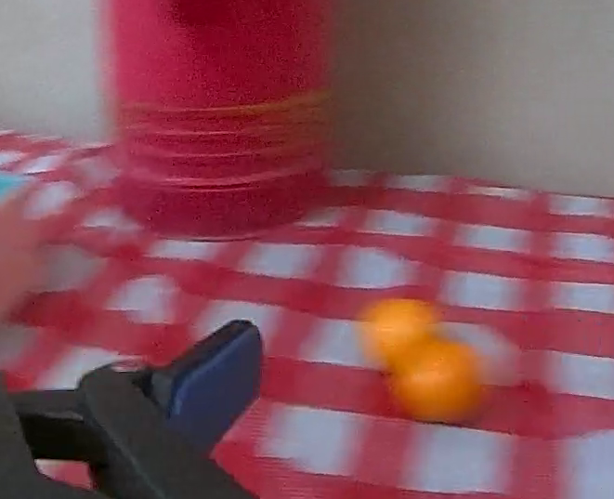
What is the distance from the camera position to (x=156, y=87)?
36.4 cm

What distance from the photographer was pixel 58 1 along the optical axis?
536mm

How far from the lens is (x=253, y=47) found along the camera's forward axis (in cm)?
35.5

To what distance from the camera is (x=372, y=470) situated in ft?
0.780

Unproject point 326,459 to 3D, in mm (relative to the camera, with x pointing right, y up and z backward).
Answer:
(5, -76, -244)

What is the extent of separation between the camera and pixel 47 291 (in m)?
0.341

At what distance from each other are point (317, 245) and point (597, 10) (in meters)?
0.239

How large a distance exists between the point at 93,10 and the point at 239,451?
16.27 inches

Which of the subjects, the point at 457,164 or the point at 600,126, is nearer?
the point at 600,126

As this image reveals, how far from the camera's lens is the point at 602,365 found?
0.278 meters

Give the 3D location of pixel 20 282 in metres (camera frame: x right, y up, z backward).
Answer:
(-0.145, -0.019, -0.328)

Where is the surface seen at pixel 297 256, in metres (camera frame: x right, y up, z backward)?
(-0.005, -0.004, -0.378)

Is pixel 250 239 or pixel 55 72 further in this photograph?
pixel 55 72

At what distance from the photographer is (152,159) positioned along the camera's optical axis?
1.260ft

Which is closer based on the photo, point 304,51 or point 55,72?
point 304,51

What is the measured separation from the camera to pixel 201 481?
71 millimetres

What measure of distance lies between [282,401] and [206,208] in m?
0.149

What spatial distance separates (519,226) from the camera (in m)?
0.398

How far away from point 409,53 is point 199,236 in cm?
19.4

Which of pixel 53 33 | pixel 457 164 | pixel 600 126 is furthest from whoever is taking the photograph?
pixel 53 33

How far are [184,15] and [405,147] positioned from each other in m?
0.209

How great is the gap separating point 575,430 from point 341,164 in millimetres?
305

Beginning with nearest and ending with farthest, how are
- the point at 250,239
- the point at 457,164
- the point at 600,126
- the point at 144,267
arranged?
the point at 144,267 → the point at 250,239 → the point at 600,126 → the point at 457,164
